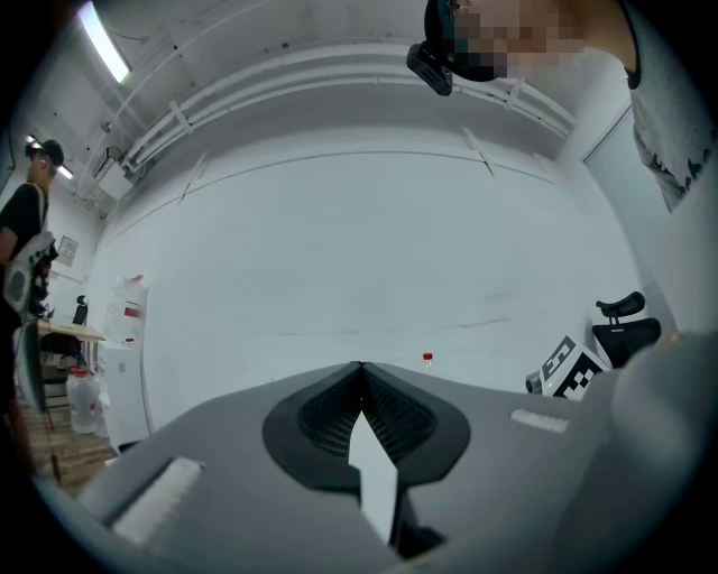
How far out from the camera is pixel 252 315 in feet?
2.169

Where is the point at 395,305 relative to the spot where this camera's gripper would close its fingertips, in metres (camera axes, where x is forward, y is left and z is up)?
(0.549, -0.134, -0.027)

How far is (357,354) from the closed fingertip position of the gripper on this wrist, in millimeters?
543

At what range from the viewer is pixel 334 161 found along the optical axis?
89.0 cm

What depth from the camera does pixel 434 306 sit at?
0.651 m

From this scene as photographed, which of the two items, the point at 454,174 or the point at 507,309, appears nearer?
the point at 507,309

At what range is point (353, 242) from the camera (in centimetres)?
73.8

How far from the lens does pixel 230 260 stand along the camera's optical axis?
73.9 cm

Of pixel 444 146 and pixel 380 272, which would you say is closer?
pixel 380 272

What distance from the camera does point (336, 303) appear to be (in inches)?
26.32

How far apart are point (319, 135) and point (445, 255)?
4.269 feet

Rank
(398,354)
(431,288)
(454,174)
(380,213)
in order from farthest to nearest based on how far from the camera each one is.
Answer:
1. (454,174)
2. (380,213)
3. (431,288)
4. (398,354)

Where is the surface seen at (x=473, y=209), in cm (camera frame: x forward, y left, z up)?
(77.8, -62.7, 41.9)

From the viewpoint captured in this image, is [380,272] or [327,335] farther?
[380,272]

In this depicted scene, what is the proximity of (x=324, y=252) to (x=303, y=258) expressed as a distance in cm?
9.9

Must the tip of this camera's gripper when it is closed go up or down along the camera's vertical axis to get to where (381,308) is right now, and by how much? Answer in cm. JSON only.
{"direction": "down", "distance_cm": 4.0}

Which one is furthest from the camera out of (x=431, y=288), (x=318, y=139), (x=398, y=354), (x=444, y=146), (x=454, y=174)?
(x=318, y=139)

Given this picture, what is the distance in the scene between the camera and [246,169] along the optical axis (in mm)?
922

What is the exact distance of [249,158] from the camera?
0.971 metres

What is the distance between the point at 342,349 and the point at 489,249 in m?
0.834

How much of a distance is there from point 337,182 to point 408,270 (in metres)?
0.622

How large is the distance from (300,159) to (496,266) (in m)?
1.291

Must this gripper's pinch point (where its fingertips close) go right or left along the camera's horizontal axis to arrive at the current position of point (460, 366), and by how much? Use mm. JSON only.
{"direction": "right", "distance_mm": 392}

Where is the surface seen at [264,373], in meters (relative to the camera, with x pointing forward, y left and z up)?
(0.590, 0.388, -0.363)

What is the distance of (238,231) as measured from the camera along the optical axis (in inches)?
30.82

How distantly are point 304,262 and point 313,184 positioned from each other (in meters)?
0.480

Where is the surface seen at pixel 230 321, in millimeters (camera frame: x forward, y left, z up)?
(655, 589, -165)
